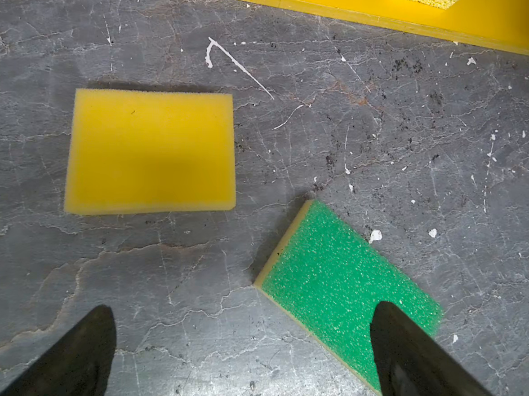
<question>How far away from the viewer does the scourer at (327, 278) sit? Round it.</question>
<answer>Maybe 20 cm.</answer>
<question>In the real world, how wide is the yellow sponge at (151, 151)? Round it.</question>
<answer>My estimate is 10 cm.</answer>
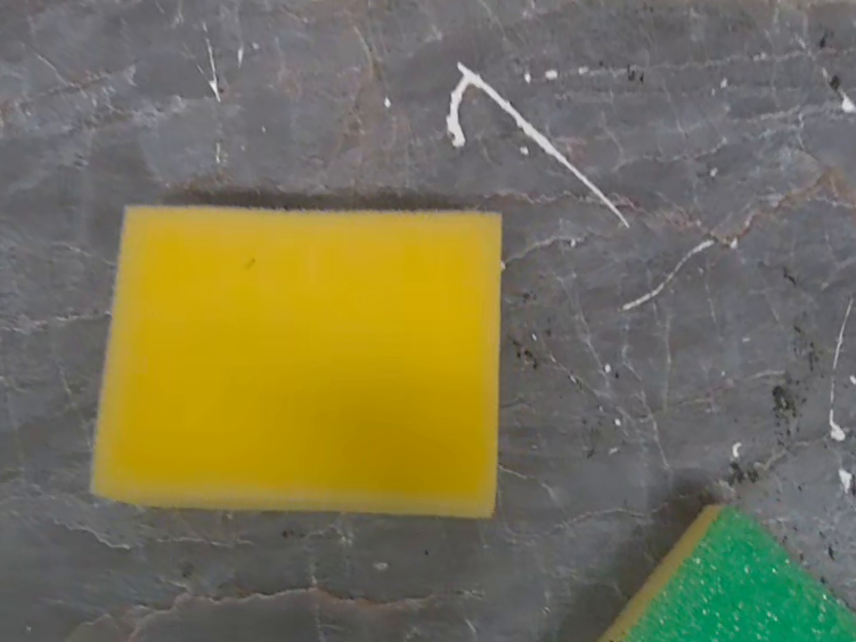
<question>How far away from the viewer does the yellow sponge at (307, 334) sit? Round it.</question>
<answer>Maybe 19 cm.</answer>
